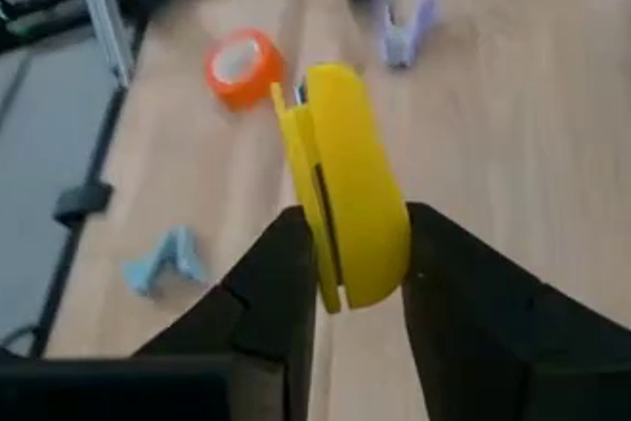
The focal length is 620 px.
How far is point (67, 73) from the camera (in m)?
2.47
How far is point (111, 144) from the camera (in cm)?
55.0
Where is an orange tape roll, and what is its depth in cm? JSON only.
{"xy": [243, 66], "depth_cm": 48.7}
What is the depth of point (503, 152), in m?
0.37
